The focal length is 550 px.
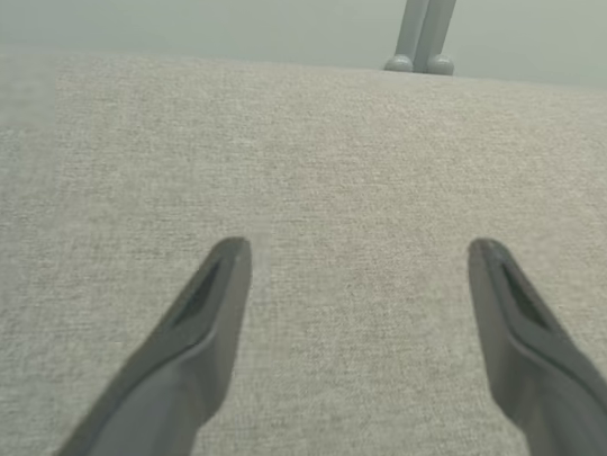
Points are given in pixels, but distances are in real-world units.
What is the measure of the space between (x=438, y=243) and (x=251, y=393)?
0.10 metres

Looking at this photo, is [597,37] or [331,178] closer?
[331,178]

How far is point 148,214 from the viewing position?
0.21 metres

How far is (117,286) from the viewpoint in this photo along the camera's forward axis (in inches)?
7.21

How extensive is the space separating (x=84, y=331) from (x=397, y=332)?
98 mm

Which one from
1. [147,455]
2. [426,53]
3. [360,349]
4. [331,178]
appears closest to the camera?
[147,455]

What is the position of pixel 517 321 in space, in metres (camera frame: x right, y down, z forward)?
(0.034, 0.015, 0.085)

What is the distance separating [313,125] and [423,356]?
13.7 centimetres

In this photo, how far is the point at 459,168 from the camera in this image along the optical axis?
0.859 feet

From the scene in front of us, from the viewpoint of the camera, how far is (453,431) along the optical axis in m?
0.16

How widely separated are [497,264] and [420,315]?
9.4cm

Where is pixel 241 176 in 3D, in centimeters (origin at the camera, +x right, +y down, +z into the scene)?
(-2.5, -2.2, 23.4)

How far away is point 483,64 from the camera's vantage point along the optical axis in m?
0.72

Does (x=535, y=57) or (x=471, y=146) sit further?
(x=535, y=57)

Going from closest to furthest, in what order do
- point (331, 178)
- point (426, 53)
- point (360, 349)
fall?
point (360, 349)
point (331, 178)
point (426, 53)

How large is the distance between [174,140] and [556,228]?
174 millimetres

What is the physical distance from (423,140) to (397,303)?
115mm

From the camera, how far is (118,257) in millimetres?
193

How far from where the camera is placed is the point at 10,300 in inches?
6.88

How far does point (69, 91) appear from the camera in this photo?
10.62 inches

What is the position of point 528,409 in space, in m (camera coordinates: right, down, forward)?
(0.034, 0.027, 0.080)

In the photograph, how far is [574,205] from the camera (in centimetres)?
25.1

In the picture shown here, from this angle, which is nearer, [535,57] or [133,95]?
[133,95]
